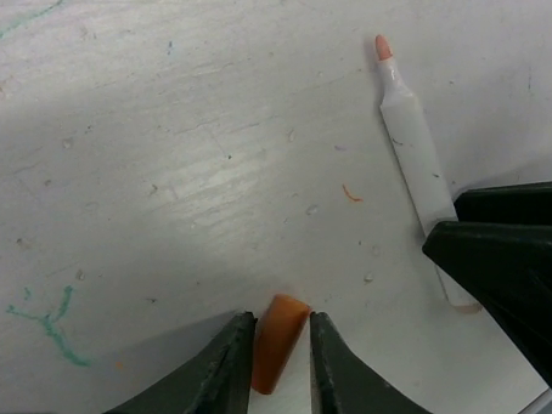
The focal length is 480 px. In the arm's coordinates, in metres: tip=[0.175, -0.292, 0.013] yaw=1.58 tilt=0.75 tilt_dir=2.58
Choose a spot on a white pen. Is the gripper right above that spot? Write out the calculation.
White pen: pixel (400, 107)
Where the gripper would land: (281, 317)
Error right in the picture: about 0.045 m
Error up in the picture: about 0.067 m
Picture right, in the arm's axes = (cos(yaw), sin(yaw)) = (cos(1.58), sin(1.58)) = (-0.009, 1.000)
Picture up, in the arm's axes = (-sin(yaw), cos(yaw)) = (-1.000, -0.009)
Move = error right * picture right + error up * picture up = 0.045 * (-0.009, 1.000) + 0.067 * (-1.000, -0.009) = (-0.067, 0.044) m
Goal = tip + move = (0.175, -0.292) + (-0.067, 0.044) = (0.108, -0.248) m
Length of the move = sqrt((-0.067)^2 + 0.044^2) = 0.080 m
Lined up (within 0.02 m)? 0.080 >= 0.02, so no
